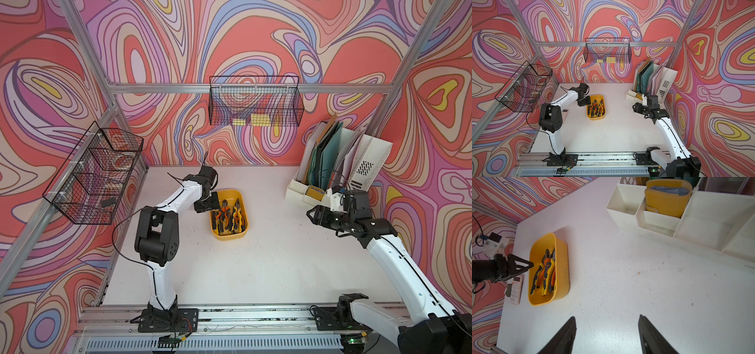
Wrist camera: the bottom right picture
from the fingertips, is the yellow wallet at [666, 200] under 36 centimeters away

Yes

